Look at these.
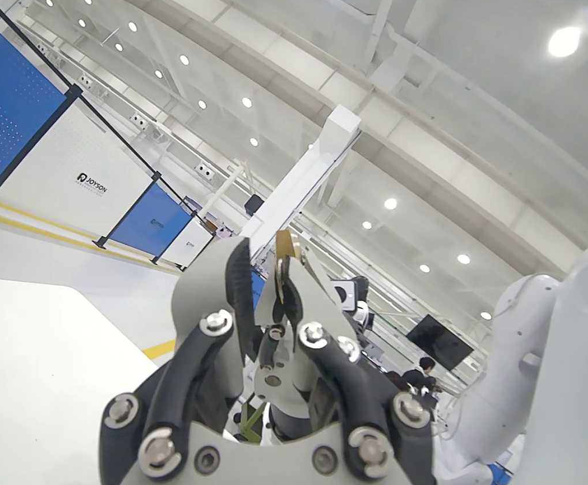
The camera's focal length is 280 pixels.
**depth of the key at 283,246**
around 0.16 meters

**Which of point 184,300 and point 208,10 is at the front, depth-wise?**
point 184,300

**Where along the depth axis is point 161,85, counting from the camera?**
around 7.23 meters

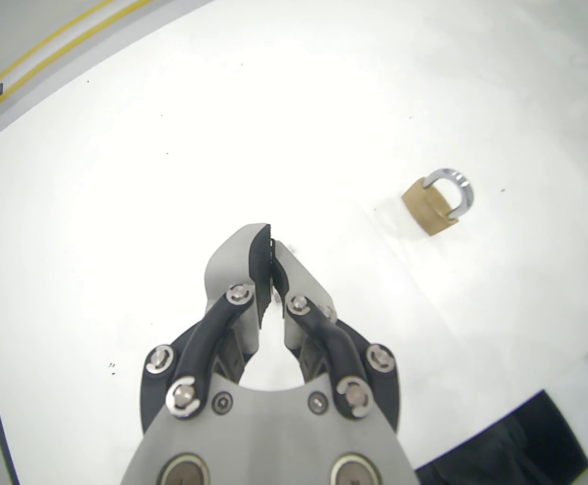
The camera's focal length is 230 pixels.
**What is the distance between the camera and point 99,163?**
around 0.25 meters

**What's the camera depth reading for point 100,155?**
around 0.25 meters

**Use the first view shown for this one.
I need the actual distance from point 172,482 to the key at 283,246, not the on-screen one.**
around 0.12 meters

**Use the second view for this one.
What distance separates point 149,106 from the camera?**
around 0.26 meters

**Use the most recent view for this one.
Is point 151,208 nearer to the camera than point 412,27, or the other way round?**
point 151,208

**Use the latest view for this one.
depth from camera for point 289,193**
around 0.22 meters

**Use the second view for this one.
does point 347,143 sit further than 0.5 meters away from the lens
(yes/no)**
no

